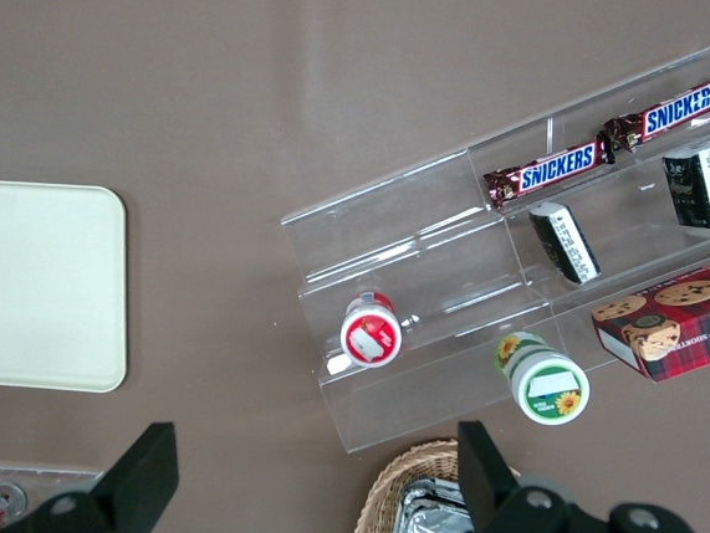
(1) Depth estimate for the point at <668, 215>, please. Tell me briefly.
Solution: 55.7 cm from the camera.
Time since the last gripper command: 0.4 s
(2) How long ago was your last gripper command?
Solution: 0.4 seconds ago
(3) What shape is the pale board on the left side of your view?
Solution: It is a rectangle with rounded corners.
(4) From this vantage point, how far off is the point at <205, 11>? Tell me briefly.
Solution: I'd say 54.7 cm.
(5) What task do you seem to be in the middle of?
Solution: I seem to be sorting or picking packaged snacks and small containers, though the exact goal isn't clear.
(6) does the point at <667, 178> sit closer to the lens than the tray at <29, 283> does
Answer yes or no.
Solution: Yes
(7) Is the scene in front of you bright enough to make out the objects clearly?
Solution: Yes, the scene is evenly lit and the objects are easy to make out.
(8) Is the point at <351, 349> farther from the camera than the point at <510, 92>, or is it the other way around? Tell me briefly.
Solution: The point at <510, 92>, it's more distant.
